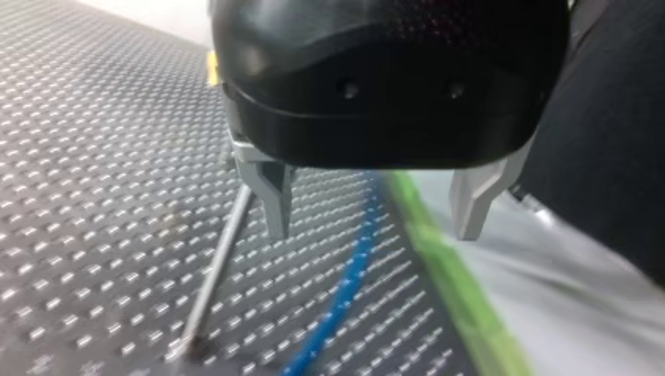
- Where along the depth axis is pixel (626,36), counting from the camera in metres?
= 0.76
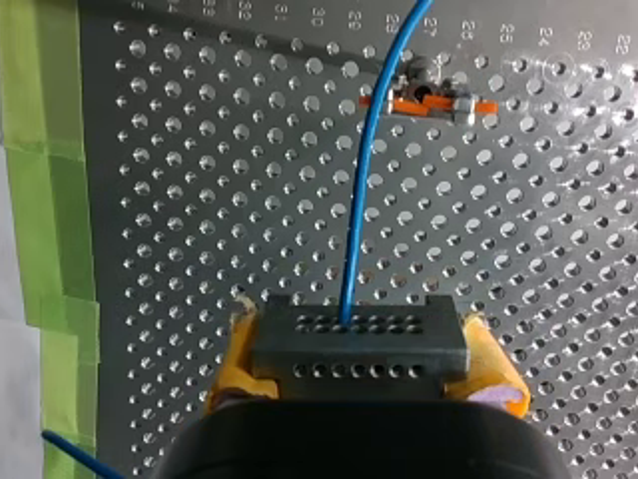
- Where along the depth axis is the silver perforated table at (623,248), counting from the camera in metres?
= 0.34
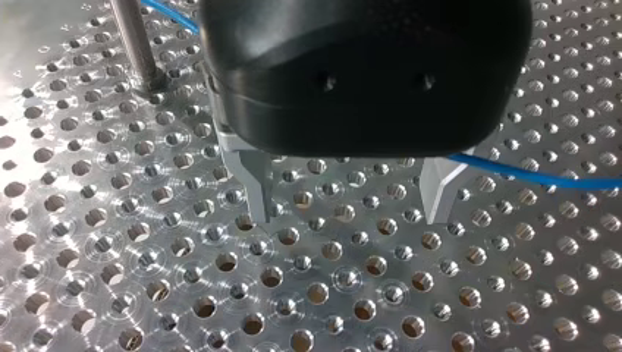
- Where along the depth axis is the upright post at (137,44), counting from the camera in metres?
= 0.21
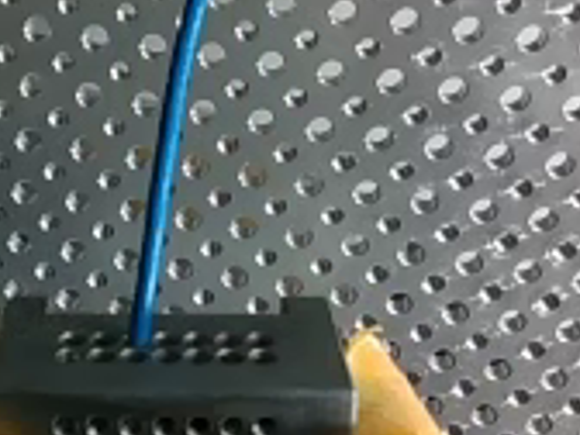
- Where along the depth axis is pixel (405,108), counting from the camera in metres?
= 0.36
